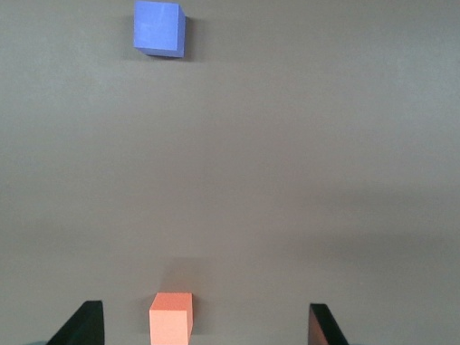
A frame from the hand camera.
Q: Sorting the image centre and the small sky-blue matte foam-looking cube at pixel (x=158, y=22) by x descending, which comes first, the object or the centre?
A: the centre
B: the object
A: A
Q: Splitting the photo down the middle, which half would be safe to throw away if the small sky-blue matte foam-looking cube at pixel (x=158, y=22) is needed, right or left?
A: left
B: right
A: B
